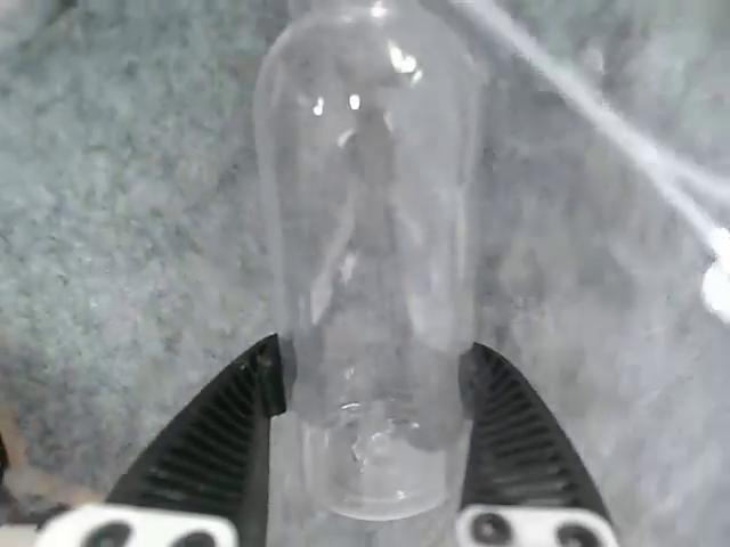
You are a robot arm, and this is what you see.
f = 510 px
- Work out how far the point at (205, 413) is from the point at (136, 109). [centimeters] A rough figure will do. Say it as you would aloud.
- seven centimetres
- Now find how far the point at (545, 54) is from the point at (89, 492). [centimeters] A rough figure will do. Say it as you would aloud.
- seventeen centimetres
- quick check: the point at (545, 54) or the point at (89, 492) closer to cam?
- the point at (545, 54)
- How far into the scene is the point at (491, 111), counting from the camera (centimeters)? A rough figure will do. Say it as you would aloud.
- twelve centimetres
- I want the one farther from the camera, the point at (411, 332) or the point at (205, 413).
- the point at (411, 332)
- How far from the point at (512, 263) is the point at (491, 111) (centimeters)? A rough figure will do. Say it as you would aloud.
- four centimetres
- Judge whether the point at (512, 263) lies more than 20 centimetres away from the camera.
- no
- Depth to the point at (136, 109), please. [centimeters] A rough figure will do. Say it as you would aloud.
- eleven centimetres
